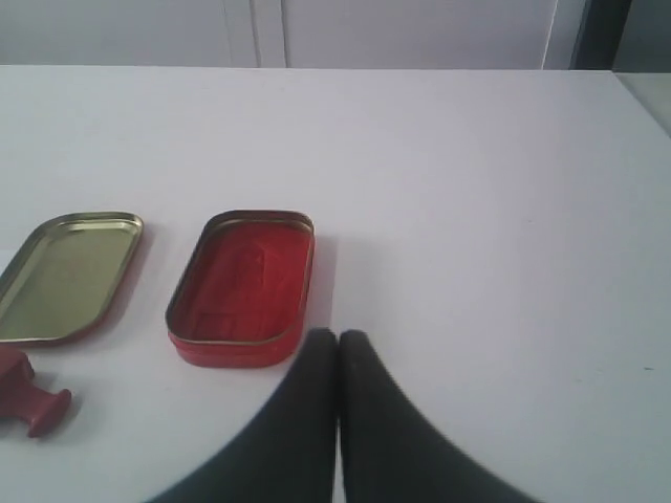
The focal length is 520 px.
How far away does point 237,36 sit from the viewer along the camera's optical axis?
2.646 feet

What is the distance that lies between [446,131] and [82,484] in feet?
1.438

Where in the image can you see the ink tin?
(244,288)

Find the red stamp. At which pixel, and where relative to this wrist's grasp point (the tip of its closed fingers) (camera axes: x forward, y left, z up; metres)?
(31, 398), offset (0.176, 0.171, -0.065)

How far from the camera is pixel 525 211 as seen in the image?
0.428 meters

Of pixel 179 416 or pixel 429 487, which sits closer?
pixel 429 487

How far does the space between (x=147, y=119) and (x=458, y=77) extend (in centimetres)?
38.3

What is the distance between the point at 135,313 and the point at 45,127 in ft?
1.133

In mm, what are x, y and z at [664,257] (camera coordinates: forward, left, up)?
(377, -238, -21)

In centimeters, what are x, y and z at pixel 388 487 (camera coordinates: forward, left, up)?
(6.1, -0.6, -3.0)

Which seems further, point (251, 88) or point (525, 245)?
point (251, 88)

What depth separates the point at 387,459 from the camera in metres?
0.068

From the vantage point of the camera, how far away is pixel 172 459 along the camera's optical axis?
0.892ft

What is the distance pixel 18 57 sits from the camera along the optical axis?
0.904 m

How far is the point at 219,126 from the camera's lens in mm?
575

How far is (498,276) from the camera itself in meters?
0.369

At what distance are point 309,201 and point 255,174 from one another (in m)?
0.071

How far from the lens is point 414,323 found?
1.109 feet

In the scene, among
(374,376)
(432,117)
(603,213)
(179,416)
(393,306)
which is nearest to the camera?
(374,376)
